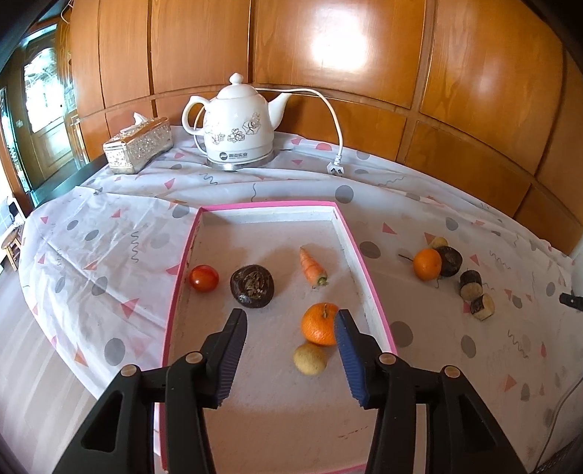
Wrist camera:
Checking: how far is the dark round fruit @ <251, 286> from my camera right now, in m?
Roughly 0.206 meters from the viewpoint.
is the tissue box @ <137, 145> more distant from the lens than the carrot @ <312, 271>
yes
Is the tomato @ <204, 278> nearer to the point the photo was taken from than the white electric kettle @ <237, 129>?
yes
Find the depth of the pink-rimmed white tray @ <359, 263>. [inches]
Somewhere near 9.2 inches.
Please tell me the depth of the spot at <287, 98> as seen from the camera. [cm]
Its depth is about 40.0 centimeters.
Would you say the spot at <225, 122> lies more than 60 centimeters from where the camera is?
no
